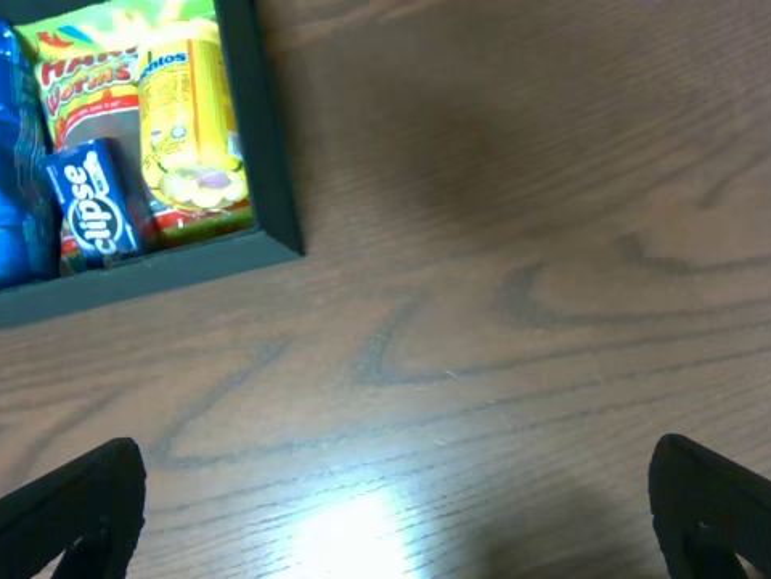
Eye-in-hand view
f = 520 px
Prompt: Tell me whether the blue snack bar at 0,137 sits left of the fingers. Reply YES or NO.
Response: YES.

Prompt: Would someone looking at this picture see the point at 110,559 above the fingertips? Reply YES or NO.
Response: NO.

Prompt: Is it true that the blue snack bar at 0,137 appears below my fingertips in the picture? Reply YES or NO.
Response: NO.

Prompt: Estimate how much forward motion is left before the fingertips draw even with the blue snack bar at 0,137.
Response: Approximately 24.5cm.

